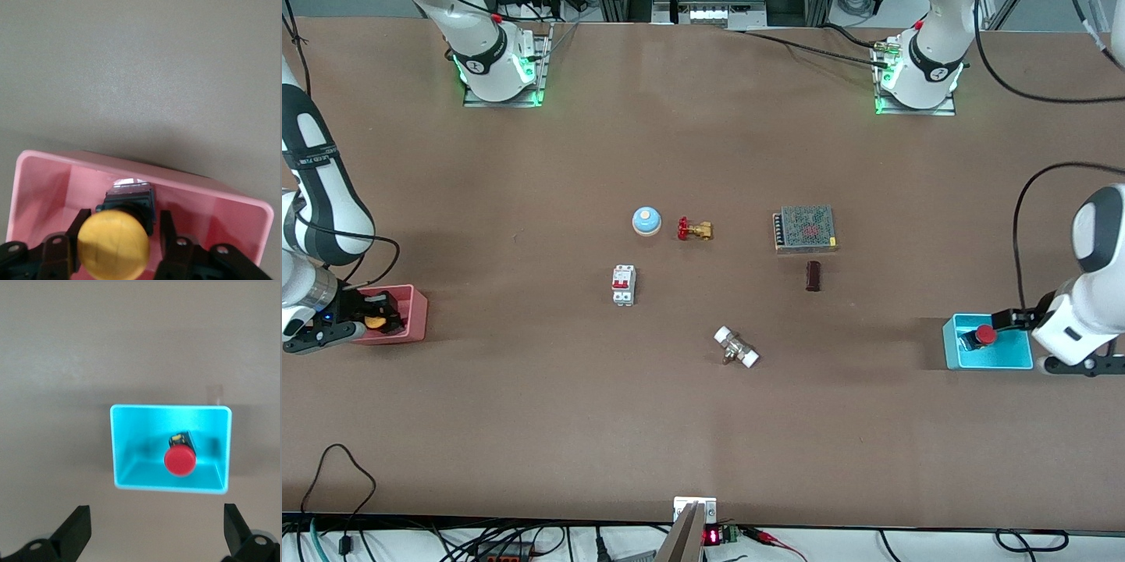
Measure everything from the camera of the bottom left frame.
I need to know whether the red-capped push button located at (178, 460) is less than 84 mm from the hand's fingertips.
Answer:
Nope
